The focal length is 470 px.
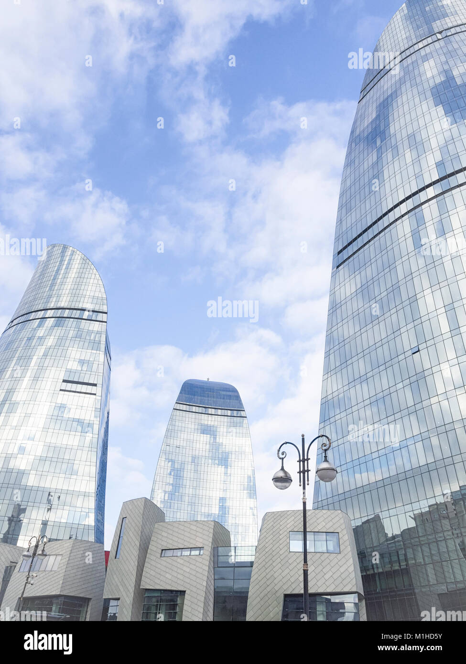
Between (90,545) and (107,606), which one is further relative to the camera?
(90,545)

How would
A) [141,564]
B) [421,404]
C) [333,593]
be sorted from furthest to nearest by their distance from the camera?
1. [421,404]
2. [141,564]
3. [333,593]

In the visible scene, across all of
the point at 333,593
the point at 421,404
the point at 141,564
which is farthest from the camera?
the point at 421,404

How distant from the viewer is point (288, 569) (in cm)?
4012

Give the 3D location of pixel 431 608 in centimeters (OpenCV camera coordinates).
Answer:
(2029, 2827, 4831)

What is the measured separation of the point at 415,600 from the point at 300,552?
778 inches

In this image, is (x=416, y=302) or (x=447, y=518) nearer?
(x=447, y=518)

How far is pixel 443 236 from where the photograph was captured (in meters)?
63.5

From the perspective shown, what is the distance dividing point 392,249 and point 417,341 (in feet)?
58.6

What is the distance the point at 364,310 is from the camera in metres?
74.9

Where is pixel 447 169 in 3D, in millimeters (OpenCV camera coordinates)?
(30827, -23377, 68000)

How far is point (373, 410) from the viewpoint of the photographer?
6531cm

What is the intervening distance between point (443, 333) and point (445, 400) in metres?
8.52

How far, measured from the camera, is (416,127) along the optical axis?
78.5 m

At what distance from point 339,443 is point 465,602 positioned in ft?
89.2

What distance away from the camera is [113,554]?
46844 mm

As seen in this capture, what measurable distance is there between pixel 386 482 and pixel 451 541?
440 inches

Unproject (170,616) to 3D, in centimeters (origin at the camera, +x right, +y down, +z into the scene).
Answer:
(-538, 2463, 4097)

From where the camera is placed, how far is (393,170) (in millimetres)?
79750

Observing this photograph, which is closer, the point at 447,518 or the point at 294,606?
the point at 294,606

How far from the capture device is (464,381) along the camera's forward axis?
2089 inches

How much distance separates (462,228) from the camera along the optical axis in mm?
61281

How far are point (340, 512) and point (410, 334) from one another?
2881cm
